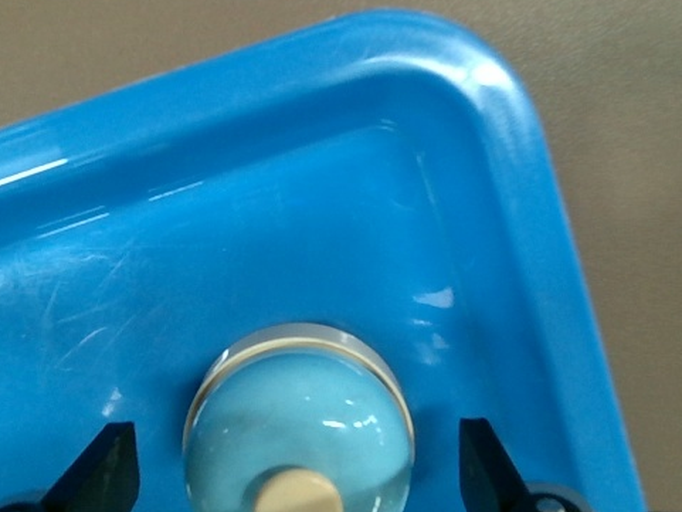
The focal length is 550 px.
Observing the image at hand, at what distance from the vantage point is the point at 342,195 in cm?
15.2

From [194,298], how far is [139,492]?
6.2cm

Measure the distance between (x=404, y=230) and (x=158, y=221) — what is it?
2.70 inches

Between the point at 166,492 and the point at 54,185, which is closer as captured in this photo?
the point at 54,185

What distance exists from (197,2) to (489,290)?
0.365 ft

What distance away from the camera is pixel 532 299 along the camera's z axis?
0.420ft

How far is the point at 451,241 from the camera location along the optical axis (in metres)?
0.15

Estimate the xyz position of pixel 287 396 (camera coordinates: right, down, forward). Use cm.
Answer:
(-1.3, 3.3, 13.1)

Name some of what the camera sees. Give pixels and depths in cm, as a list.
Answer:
- shiny bell (299, 446): 12.7 cm

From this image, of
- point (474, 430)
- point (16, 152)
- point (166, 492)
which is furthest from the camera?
point (166, 492)

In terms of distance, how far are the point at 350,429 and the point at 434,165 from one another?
70 mm

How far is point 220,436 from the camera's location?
0.13m

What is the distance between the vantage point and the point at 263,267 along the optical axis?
6.12 inches

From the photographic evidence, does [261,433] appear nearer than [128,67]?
Yes

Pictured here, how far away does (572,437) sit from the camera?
5.24 inches

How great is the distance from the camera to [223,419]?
0.13m

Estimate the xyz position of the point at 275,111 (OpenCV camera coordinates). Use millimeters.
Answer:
(-14, -32, 120)

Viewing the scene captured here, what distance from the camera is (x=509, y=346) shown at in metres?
0.14
